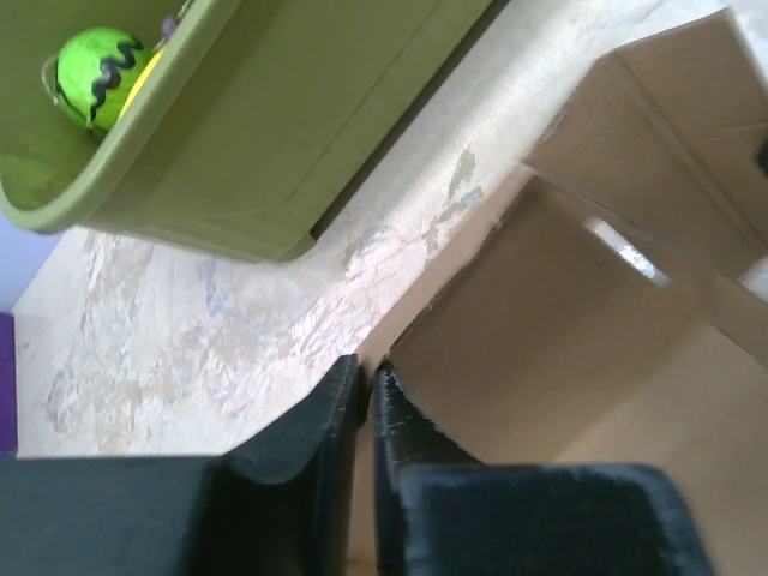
gap between jaw tips and the green fruit bin near (268, 101), in cm?

15.8 centimeters.

gap between jaw tips and the brown corrugated cardboard paper box near (550, 347), in cm?

7.7 centimeters.

